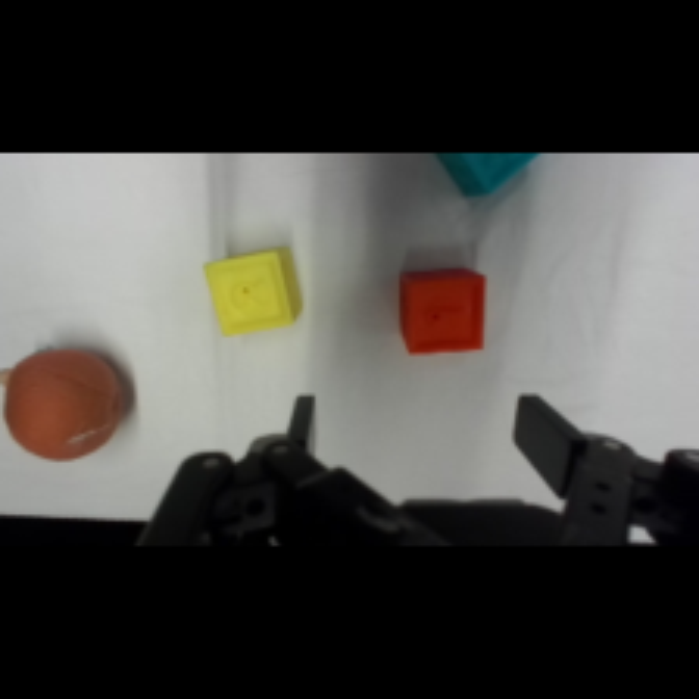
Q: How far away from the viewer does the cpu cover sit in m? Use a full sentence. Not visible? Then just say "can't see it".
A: can't see it
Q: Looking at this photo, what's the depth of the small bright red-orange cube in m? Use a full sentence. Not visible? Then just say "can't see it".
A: Seen from the camera, the small bright red-orange cube lies at a depth of 0.280 m.
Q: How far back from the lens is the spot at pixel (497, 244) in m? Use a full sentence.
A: From where the picture was taken, the spot at pixel (497, 244) is about 0.313 m away.
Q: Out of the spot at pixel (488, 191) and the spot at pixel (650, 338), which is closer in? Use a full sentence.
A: Comparing how far the spot at pixel (488, 191) and the spot at pixel (650, 338) are from the camera, the nearer is the spot at pixel (488, 191).
